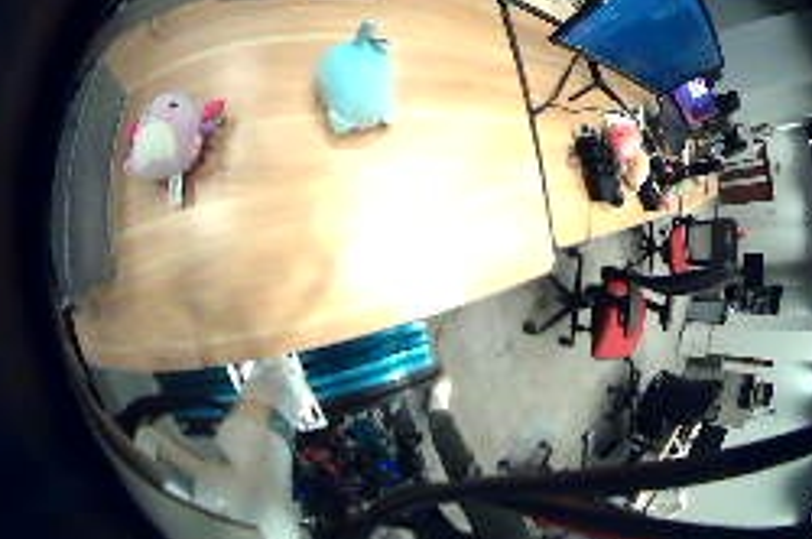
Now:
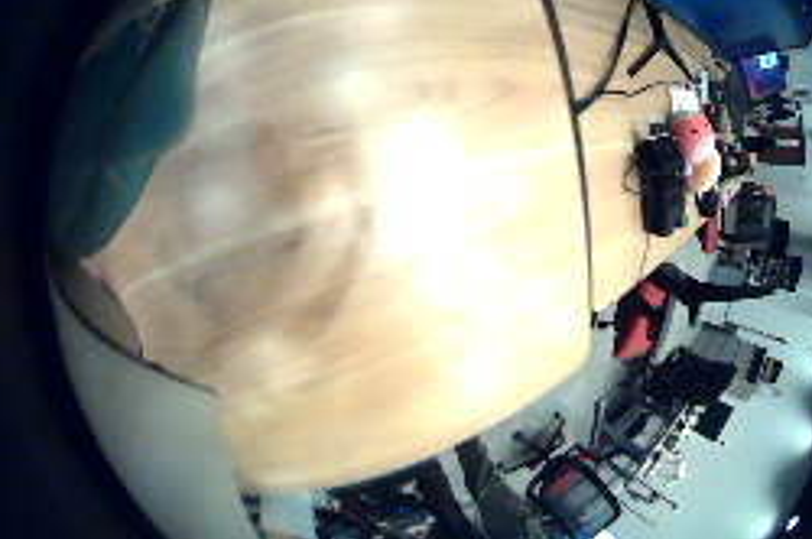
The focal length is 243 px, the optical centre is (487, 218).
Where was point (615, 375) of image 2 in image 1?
[598, 408]
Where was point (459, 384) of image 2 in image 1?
[463, 241]
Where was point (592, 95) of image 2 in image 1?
[543, 107]
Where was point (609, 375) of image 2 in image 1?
[591, 406]
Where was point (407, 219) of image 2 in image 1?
[447, 130]
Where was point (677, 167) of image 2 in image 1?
[607, 154]
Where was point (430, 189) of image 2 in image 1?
[458, 121]
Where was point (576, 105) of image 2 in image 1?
[532, 111]
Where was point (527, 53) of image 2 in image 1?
[504, 77]
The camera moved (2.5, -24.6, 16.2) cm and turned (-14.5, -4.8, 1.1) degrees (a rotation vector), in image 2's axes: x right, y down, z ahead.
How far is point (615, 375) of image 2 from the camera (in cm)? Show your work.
Same point in image 1: (598, 408)
Lens distortion: too large to triangulate
Depth by eye: about 186.4 cm
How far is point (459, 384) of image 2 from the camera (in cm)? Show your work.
Same point in image 1: (463, 241)
Lens distortion: too large to triangulate
Depth by eye: about 23.5 cm
